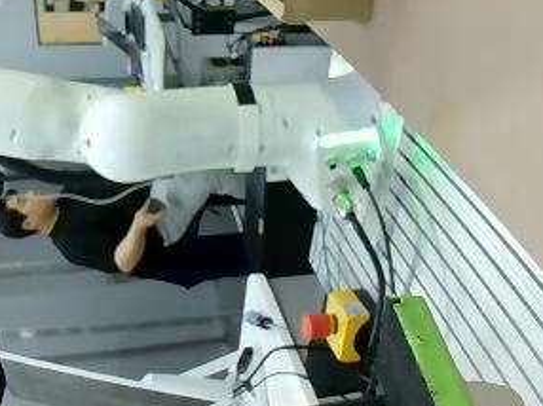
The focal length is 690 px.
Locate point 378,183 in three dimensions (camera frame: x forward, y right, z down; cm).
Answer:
(92.4, 14.5, -2.5)

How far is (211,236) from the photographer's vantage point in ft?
10.36

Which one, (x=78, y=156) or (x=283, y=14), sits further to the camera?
(x=78, y=156)

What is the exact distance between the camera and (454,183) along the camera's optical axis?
30.27 inches

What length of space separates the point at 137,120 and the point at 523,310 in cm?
48.5

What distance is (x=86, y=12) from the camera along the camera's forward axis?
3452 mm

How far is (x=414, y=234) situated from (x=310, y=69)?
1896mm

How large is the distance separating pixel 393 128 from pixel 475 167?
1.319 feet

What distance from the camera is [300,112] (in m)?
0.89

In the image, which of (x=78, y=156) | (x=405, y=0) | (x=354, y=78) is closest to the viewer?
(x=405, y=0)

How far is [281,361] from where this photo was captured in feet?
3.50

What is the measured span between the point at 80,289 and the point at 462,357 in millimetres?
3401

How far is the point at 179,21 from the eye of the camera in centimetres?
249.2

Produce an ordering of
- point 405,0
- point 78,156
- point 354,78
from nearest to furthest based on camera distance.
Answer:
point 405,0 → point 78,156 → point 354,78

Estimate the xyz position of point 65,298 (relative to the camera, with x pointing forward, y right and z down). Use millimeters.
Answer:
(3804, -1161, 561)

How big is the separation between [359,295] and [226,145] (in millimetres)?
314

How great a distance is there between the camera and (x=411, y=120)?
563mm

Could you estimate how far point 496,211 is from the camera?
457 mm

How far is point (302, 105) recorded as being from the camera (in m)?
0.90

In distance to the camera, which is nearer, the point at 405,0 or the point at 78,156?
the point at 405,0

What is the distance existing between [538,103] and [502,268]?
0.32m

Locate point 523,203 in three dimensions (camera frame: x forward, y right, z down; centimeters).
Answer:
(42.7, 16.2, 0.3)
